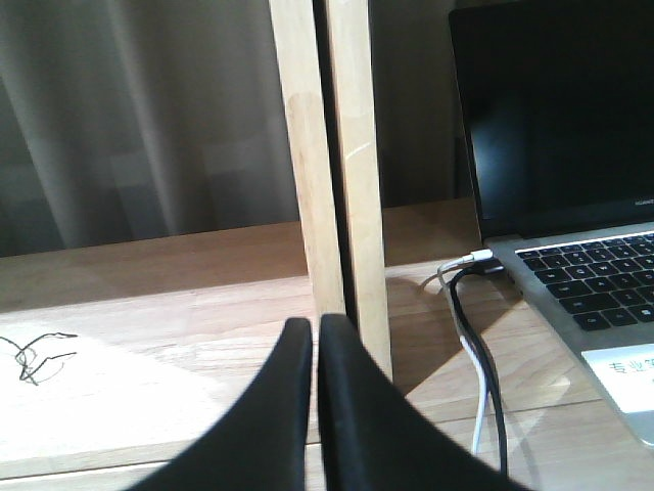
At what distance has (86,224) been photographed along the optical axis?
2.163 ft

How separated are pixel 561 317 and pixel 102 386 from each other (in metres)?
0.329

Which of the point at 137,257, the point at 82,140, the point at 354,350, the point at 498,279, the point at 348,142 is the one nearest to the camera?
the point at 354,350

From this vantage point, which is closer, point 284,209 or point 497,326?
point 497,326

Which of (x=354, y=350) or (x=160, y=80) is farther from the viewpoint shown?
(x=160, y=80)

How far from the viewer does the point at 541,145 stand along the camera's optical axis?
18.48 inches

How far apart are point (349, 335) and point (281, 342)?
1.4 centimetres

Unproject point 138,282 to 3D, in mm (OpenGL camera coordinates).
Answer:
(-173, -56, -500)

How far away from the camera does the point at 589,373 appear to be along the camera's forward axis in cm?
31.3

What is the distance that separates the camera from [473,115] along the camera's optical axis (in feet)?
1.537

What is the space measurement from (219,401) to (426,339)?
0.505 ft

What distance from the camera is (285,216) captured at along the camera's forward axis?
683mm

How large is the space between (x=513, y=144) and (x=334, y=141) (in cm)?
27.2

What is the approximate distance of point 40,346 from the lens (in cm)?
42.2

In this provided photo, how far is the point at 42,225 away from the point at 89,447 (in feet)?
1.436

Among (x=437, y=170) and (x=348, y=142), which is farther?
(x=437, y=170)

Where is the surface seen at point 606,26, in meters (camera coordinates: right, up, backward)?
(0.266, 0.182, -0.466)

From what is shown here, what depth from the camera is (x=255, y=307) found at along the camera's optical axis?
43.5 centimetres

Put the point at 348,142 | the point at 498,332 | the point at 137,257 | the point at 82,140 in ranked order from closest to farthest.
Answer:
the point at 348,142, the point at 498,332, the point at 137,257, the point at 82,140

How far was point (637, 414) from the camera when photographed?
0.919 ft

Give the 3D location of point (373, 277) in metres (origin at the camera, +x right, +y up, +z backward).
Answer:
(0.032, -0.029, -0.279)

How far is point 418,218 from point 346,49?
0.351 m

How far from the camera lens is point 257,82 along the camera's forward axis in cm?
61.5
